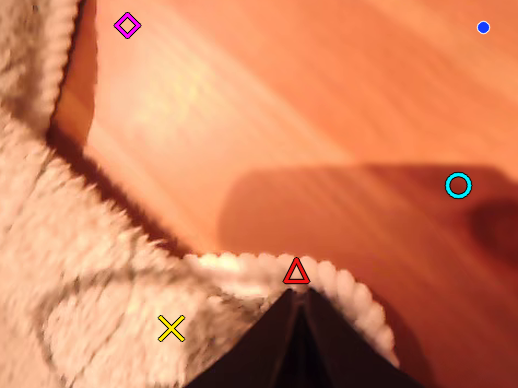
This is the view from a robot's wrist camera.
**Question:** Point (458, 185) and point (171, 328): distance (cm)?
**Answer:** 8.4 centimetres

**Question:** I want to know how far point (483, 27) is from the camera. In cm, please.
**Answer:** 13.5 centimetres

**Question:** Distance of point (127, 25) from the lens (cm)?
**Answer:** 18.1 centimetres

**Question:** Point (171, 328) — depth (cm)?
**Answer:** 13.3 centimetres

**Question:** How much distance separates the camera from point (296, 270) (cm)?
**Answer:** 13.3 centimetres

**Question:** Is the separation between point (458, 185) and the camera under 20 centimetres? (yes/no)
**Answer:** yes

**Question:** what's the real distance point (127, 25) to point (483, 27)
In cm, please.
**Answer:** 11.9 centimetres

